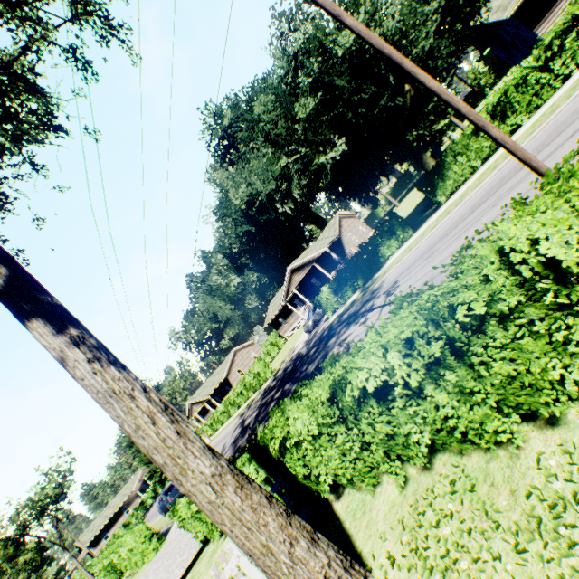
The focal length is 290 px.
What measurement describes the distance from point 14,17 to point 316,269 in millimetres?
34556

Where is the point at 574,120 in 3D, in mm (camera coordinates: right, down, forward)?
(9437, -5596, 9602)

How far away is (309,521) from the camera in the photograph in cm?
639

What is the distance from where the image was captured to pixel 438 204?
60.1 ft

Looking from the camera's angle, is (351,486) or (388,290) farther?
(388,290)

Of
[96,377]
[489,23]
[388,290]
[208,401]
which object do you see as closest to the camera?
[96,377]

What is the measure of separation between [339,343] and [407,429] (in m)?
11.6

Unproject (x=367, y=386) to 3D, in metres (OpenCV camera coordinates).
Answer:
(1.04, 1.30, 3.86)

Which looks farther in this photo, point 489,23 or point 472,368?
point 489,23

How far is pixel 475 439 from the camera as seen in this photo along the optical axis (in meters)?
3.75

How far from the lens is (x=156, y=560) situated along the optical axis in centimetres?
1620

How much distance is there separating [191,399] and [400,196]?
59.9 metres

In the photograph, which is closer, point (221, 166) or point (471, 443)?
point (471, 443)

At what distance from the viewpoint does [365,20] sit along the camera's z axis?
13.3 m

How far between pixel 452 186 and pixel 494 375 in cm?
1741

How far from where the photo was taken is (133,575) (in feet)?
60.2

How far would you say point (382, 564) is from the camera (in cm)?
408

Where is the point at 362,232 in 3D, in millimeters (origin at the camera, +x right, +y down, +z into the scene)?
(10684, -8295, 42469)

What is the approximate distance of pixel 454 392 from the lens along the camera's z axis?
364 centimetres

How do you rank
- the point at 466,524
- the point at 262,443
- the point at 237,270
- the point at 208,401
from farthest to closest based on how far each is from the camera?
the point at 237,270 > the point at 208,401 > the point at 262,443 > the point at 466,524

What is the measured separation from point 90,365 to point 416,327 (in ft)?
14.6

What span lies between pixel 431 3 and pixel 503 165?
9.13m

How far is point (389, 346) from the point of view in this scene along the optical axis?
3855 millimetres
